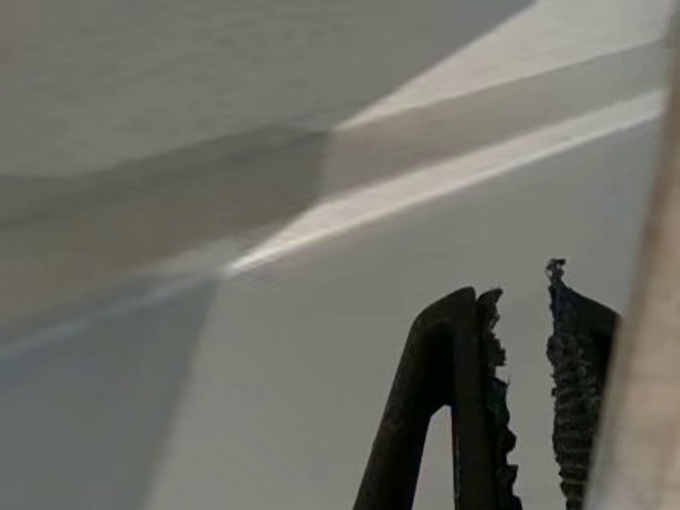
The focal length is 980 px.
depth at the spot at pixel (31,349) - 336 mm
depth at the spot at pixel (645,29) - 584 mm
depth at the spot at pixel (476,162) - 481 mm
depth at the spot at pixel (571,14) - 522 mm
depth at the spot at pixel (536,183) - 485 mm
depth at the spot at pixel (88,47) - 336 mm
